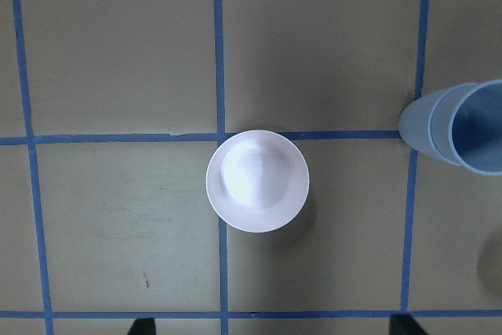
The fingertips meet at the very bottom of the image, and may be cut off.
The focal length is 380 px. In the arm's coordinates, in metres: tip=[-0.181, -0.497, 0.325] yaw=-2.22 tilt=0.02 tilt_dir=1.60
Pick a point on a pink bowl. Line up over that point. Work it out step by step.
Pink bowl: pixel (257, 180)
Spot straight below the gripper: (255, 200)
Gap right in the image ≈ 0.003 m
Gap up in the image ≈ 0.026 m
Image right, in the arm's axes = (cos(yaw), sin(yaw)) = (cos(-2.22), sin(-2.22)) = (-0.605, -0.797)
Image up, in the arm's axes = (-sin(yaw), cos(yaw)) = (0.797, -0.605)
Move = gap right × image right + gap up × image up = 0.003 × (-0.605, -0.797) + 0.026 × (0.797, -0.605) = (0.019, -0.018) m
Goal = tip + move = (-0.181, -0.497) + (0.019, -0.018) = (-0.162, -0.515) m
Distance to move = √(0.019² + (-0.018)²) = 0.026 m
Lined up to begin with (within 0.02 m)? 0.026 ≥ 0.02, so no
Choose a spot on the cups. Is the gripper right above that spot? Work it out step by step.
Cups: pixel (461, 129)
Spot straight below the gripper: (255, 200)
Gap right in the image ≈ 0.233 m
Gap up in the image ≈ 0.084 m
Image right, in the arm's axes = (cos(yaw), sin(yaw)) = (cos(-2.22), sin(-2.22)) = (-0.605, -0.797)
Image up, in the arm's axes = (-sin(yaw), cos(yaw)) = (0.797, -0.605)
Move = gap right × image right + gap up × image up = 0.233 × (-0.605, -0.797) + 0.084 × (0.797, -0.605) = (-0.074, -0.237) m
Goal = tip + move = (-0.181, -0.497) + (-0.074, -0.237) = (-0.255, -0.734) m
Distance to move = √((-0.074)² + (-0.237)²) = 0.248 m
Lined up (within 0.02 m)? 0.248 ≥ 0.02, so no
